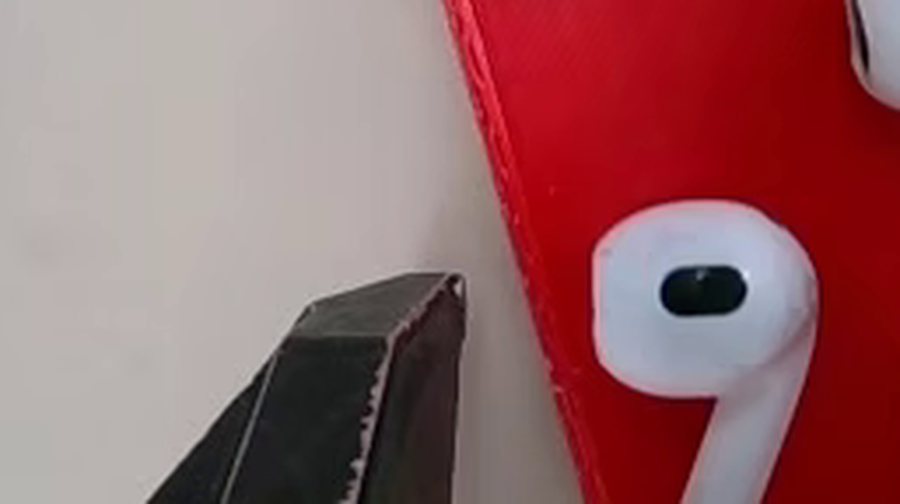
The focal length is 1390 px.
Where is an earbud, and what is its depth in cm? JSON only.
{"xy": [702, 285], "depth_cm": 10.6}
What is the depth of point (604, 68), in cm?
11.2
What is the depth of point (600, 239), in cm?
11.3
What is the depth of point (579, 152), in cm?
11.3
